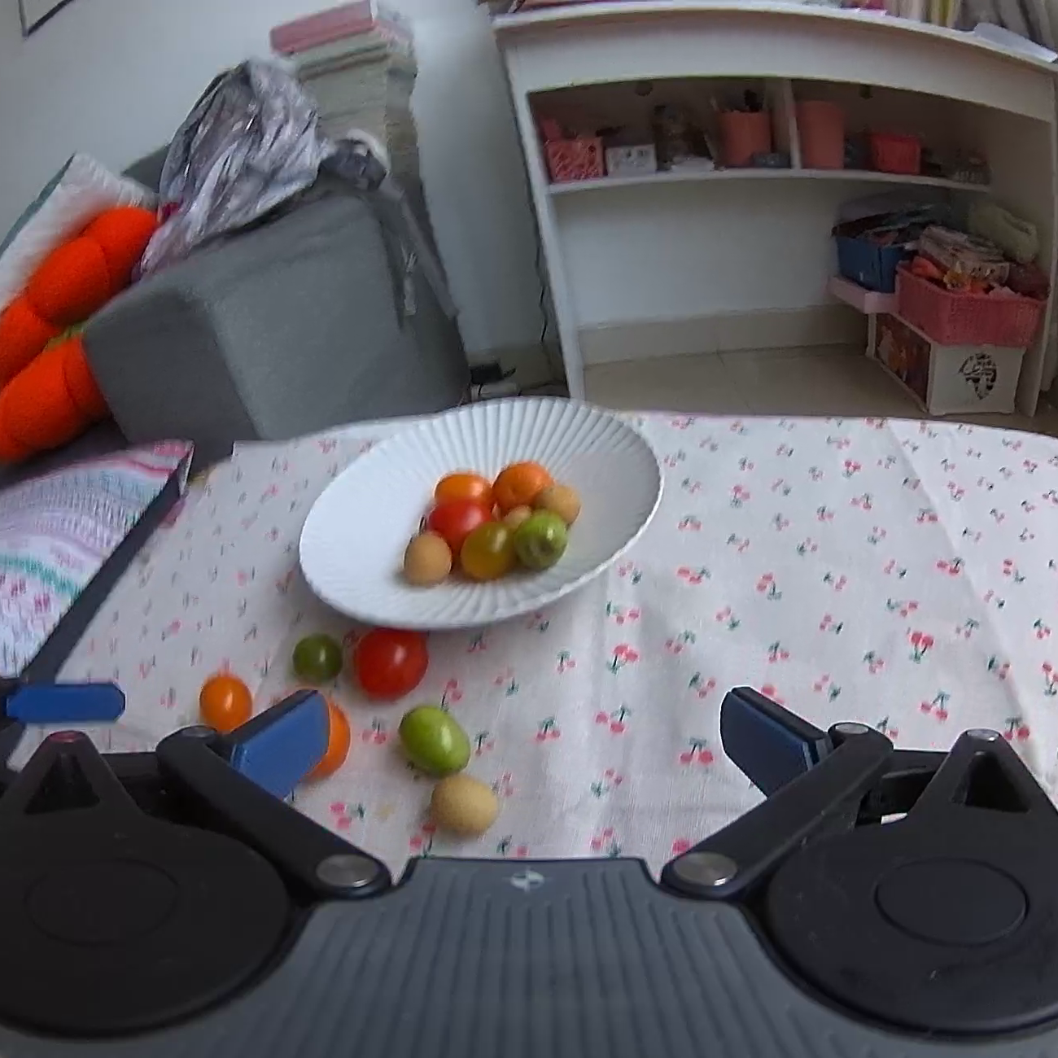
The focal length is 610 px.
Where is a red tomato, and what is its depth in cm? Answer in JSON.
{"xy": [390, 662], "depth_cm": 27.7}
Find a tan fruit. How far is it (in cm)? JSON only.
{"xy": [463, 804], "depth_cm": 21.9}
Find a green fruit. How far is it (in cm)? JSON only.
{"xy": [435, 739], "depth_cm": 24.2}
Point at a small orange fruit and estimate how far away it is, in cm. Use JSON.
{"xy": [225, 702], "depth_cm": 27.8}
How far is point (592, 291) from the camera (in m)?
1.267
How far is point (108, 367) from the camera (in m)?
0.485
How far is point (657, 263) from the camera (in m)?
1.206
